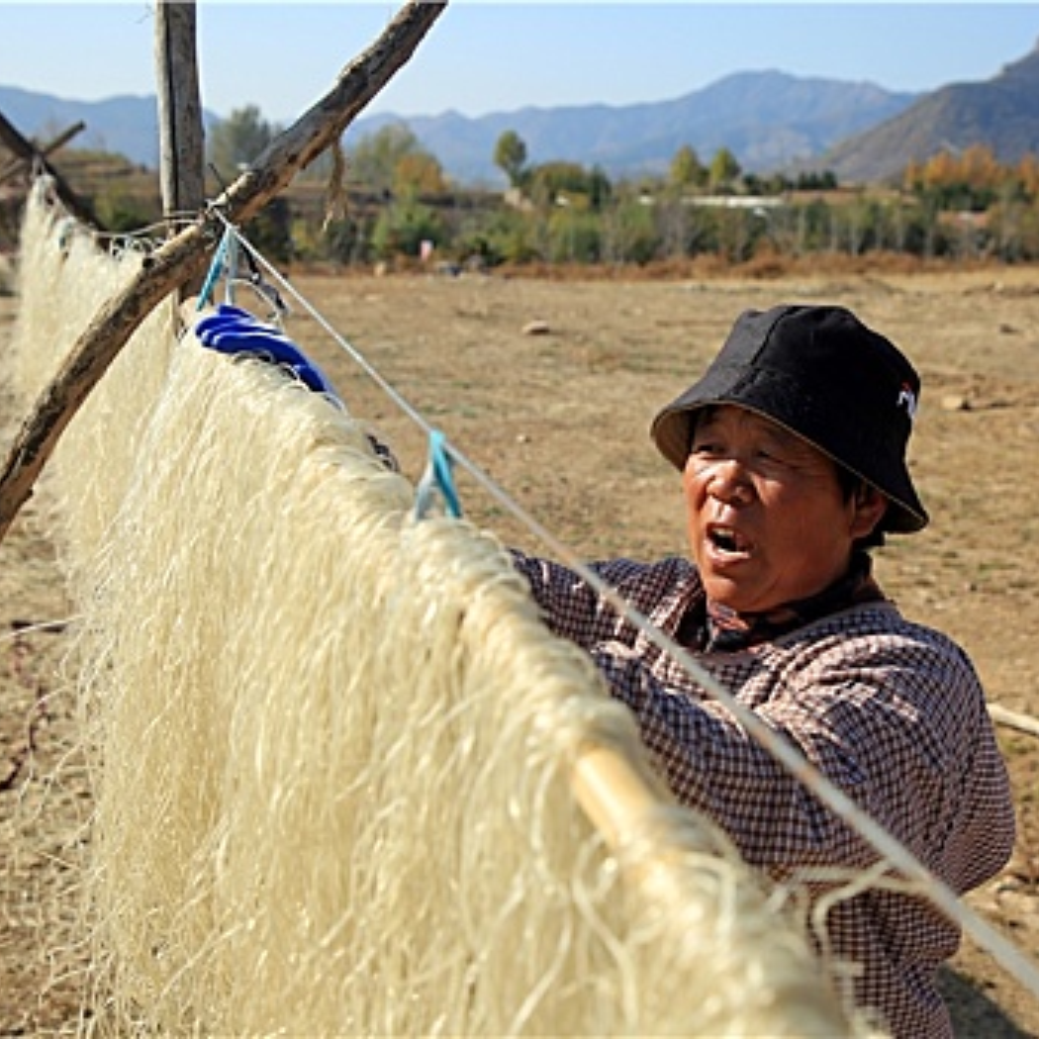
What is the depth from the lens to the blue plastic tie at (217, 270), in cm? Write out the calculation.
Edge pixels: (233, 235), (200, 309)
True size across the view: about 16.6 cm
Apparent size = sqrt((233 - 200)^2 + (309 - 235)^2) = 81 px
Focal length: about 1490 px
Distance from the camera = focal length * true size / apparent size = 1490 * 16.6 / 81 = 305.4 cm
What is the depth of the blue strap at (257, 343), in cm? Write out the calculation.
Edge pixels: (191, 332), (337, 396)
True size across the view: about 25.5 cm
Apparent size = sqrt((337 - 191)^2 + (396 - 332)^2) = 159 px
Distance from the camera = focal length * true size / apparent size = 1490 * 25.5 / 159 = 239.0 cm
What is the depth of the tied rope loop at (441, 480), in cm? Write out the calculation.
Edge pixels: (429, 431), (426, 517)
True size across the view: about 8.5 cm
Apparent size = sqrt((429 - 426)^2 + (517 - 431)^2) = 86 px
Distance from the camera = focal length * true size / apparent size = 1490 * 8.5 / 86 = 147.3 cm
